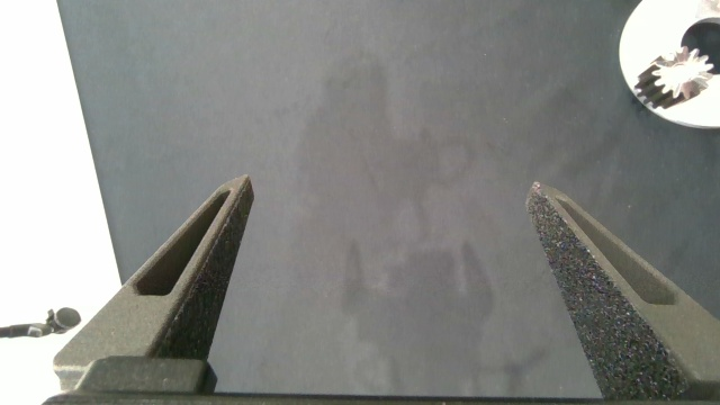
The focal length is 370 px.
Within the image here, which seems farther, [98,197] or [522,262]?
[98,197]

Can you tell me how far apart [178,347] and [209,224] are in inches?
1.39

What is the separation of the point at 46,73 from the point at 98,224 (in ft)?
0.62

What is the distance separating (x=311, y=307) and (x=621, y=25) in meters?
0.38

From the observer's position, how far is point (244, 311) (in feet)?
1.16

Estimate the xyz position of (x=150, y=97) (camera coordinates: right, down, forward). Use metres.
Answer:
(-0.224, -0.112, 0.387)

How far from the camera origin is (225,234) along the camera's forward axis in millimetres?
99

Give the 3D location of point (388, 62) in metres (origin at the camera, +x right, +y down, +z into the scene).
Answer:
(0.028, -0.135, 0.353)

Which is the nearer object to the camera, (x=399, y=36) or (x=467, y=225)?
(x=467, y=225)

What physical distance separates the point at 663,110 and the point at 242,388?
0.45 m

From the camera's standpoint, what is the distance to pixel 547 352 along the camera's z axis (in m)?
0.31

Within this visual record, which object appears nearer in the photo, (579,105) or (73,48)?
(579,105)

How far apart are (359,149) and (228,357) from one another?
23.7cm

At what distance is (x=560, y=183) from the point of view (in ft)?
1.05

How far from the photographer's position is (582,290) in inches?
3.67

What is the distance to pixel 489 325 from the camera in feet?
1.05

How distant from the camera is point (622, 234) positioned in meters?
0.31

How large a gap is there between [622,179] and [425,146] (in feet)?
0.56

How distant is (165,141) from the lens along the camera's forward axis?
0.38 meters

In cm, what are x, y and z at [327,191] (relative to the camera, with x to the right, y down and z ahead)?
(-3.1, -1.0, 35.1)

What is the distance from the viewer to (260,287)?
353 mm
